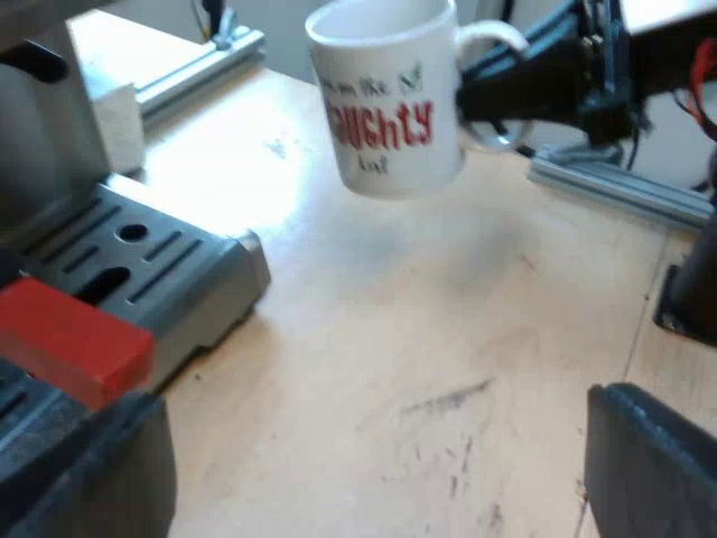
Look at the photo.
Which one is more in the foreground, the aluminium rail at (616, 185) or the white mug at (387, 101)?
The white mug is the nearer one.
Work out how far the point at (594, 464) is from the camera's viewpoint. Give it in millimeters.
117 mm, roughly.
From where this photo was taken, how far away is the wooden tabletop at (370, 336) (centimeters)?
I'd say 46.6 cm.
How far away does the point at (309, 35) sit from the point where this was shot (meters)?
0.353 m or so.
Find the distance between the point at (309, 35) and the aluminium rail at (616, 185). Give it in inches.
That's roughly 14.0 in.
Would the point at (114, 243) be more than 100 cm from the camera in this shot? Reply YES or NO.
NO
